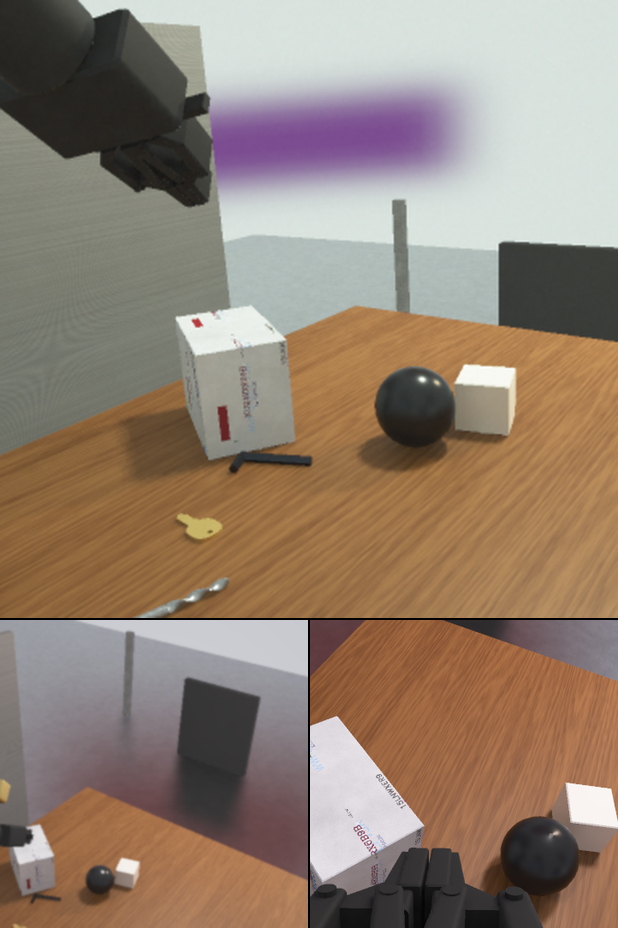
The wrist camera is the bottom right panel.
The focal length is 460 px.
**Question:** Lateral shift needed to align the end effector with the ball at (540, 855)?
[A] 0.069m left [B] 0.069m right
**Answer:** [B]

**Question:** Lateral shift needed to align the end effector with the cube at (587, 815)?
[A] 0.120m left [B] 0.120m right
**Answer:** [B]

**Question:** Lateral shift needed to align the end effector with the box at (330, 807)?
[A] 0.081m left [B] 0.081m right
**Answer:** [A]

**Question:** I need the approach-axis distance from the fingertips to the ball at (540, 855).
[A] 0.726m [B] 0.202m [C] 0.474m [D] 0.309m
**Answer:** [B]

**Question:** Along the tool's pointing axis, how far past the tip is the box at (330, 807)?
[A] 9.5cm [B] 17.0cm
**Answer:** [B]

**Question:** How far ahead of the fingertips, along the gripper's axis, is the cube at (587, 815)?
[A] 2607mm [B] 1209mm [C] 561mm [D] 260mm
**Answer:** [D]

